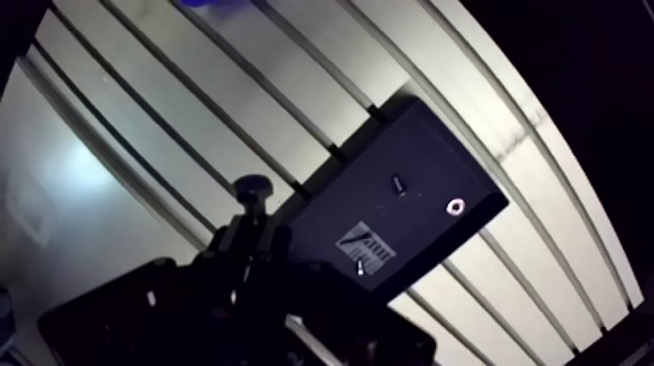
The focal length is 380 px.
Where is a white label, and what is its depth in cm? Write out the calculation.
Pixel: (362, 244)
Opposite edges: (354, 261), (378, 235)
Size in the image = √((378 - 354)² + (261 - 235)²) = 35 px
Real size ≈ 3.6 cm
Distance from the camera = focal length × real size / size in the image = 380 × 3.6 / 35 = 39.1 cm
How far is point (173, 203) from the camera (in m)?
0.373
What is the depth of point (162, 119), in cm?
34.6
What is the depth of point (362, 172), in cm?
33.2
